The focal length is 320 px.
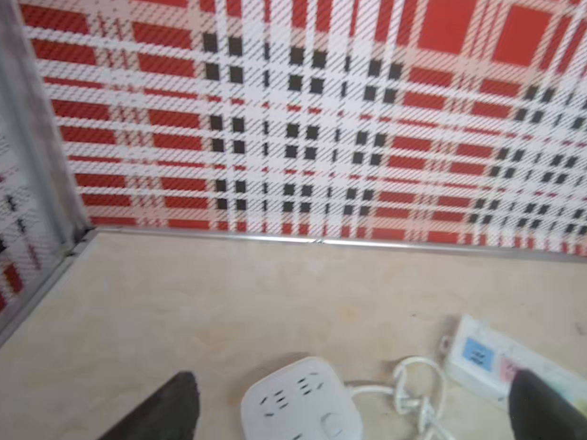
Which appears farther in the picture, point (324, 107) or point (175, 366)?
point (324, 107)

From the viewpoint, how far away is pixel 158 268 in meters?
0.495

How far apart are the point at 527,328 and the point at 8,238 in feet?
2.342

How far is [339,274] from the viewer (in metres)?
0.496

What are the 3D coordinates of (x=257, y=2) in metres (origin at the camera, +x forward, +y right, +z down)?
(0.399, -0.041, -0.250)

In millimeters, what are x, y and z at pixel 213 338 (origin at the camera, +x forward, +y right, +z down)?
(405, -89, 130)

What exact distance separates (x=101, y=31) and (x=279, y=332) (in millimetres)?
405

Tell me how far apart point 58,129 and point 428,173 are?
0.555 metres

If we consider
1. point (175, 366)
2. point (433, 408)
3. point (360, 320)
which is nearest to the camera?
point (433, 408)

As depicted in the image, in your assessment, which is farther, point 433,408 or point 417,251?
point 417,251

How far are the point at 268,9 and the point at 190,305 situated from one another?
36.3cm

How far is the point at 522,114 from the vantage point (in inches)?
18.08

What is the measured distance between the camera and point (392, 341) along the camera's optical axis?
0.404 m

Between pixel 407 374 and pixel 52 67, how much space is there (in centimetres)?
56.2

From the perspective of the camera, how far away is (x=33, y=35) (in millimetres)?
433

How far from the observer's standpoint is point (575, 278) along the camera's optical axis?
0.504 meters

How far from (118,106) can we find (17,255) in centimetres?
22.8

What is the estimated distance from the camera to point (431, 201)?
0.567m

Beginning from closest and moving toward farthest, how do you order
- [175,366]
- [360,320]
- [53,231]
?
[175,366], [360,320], [53,231]

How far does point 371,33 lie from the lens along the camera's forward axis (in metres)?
0.410

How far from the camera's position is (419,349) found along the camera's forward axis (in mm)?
394

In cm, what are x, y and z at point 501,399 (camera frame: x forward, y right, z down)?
(33.3, 23.6, 19.2)

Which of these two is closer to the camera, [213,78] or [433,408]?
[433,408]
